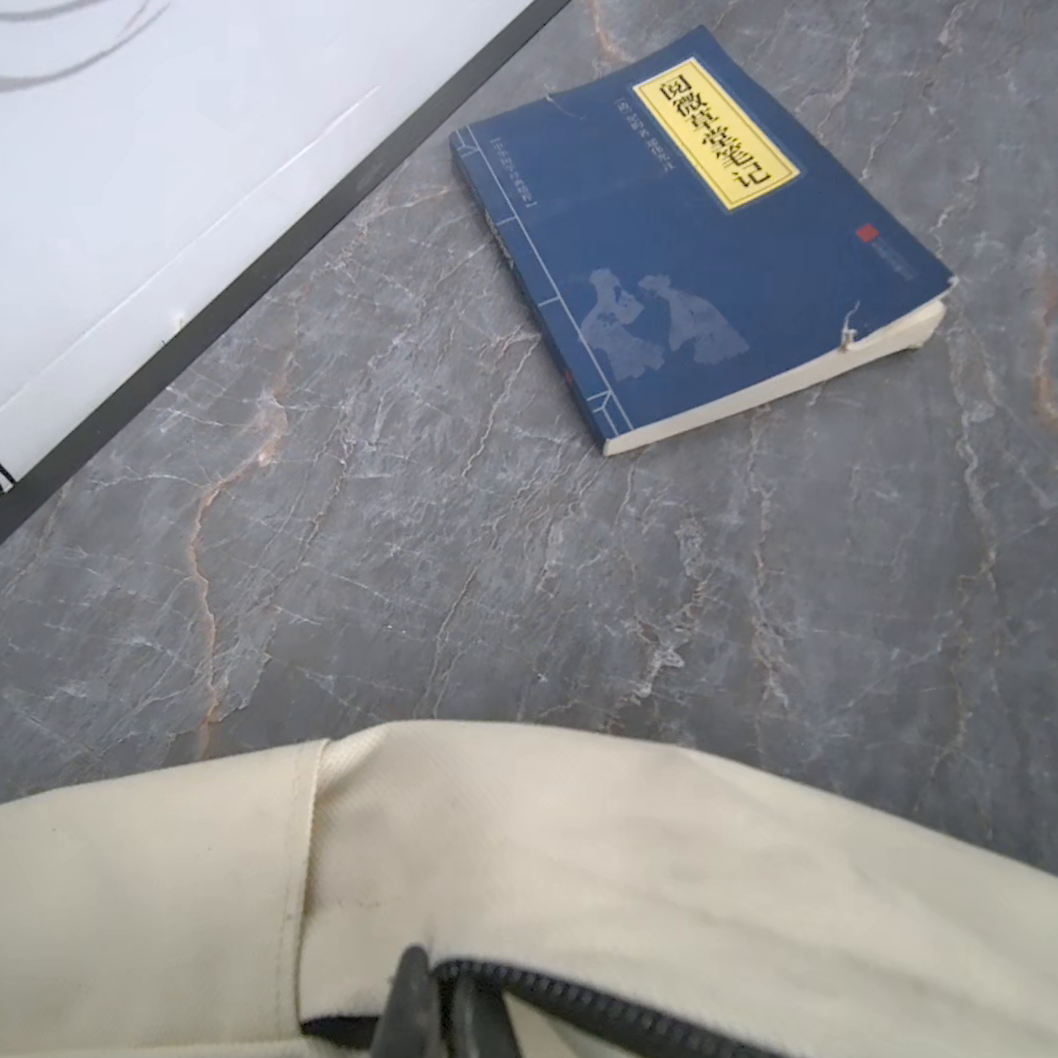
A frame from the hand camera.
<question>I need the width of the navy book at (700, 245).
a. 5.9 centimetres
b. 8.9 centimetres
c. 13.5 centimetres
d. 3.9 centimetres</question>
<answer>c. 13.5 centimetres</answer>
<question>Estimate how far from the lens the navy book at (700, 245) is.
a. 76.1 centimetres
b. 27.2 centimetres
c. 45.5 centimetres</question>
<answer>b. 27.2 centimetres</answer>
